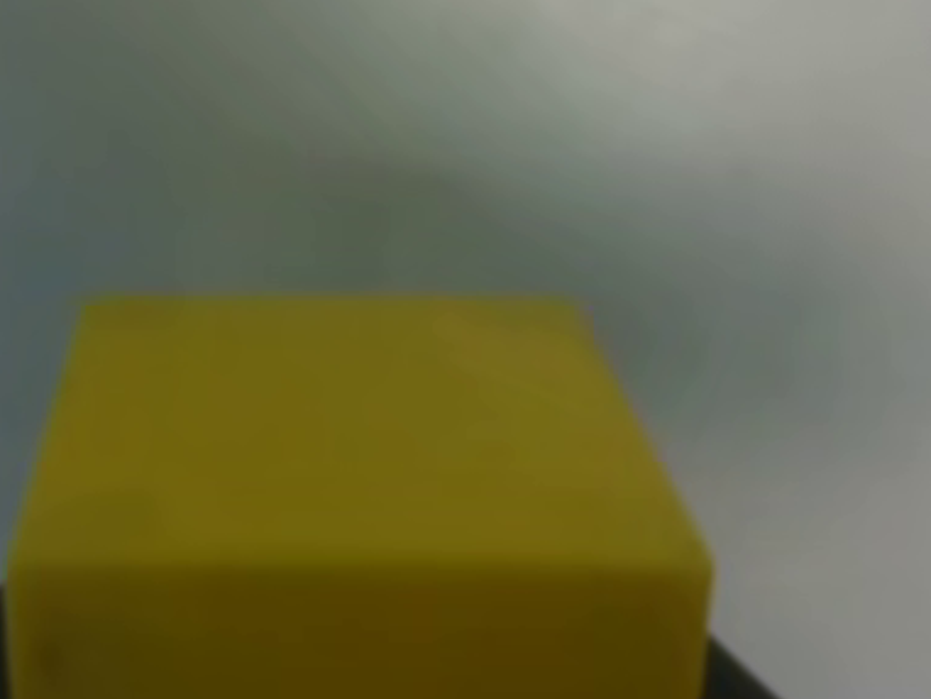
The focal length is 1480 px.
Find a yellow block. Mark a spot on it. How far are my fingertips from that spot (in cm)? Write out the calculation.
Where the fingertips would meet: at (334, 637), depth ~ 12.4 cm
Yellow block: at (360, 582), depth ~ 8.4 cm
Forward = object depth - fingertip depth = 8.4 - 12.4 = -4.0 cm
Right of the fingertips ~ 0.0 cm
Down from the fingertips ~ -1.3 cm
Straight-line distance = sqrt(forward**2 + right**2 + down**2) = sqrt((-4.0)**2 + 0.0**2 + (-1.3)**2) = 4.2 cm
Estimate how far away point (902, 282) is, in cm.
14.8
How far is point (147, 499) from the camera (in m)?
0.089
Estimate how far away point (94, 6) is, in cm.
14.0
